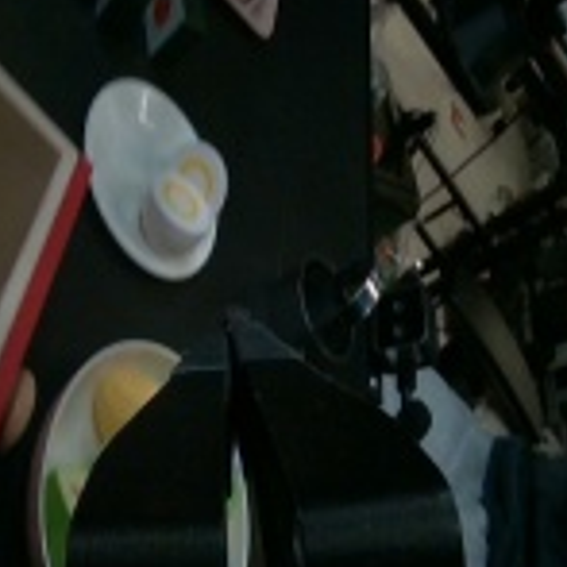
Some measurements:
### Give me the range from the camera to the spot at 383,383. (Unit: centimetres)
~52.5 centimetres

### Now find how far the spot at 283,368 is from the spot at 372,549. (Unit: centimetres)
~4.3 centimetres

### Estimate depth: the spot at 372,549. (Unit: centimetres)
~7.5 centimetres

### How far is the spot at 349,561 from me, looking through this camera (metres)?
~0.074 metres

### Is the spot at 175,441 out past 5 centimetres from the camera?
yes

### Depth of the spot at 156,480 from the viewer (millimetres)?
~81 millimetres

